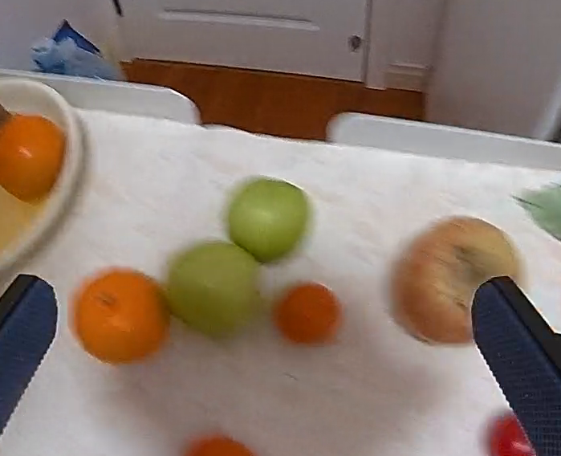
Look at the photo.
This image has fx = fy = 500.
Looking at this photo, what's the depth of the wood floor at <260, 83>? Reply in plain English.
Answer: The range from the camera to the wood floor at <260, 83> is 1.412 m.
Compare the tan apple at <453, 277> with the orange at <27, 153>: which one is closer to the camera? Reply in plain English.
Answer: Of the tan apple at <453, 277> and the orange at <27, 153>, nearest the camera position is the tan apple.
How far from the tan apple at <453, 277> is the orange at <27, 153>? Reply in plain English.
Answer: Going straight from the orange at <27, 153> to the tan apple at <453, 277> covers 0.274 m.
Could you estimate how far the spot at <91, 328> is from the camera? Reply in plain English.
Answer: The z-distance from the camera to the spot at <91, 328> is 0.249 m.
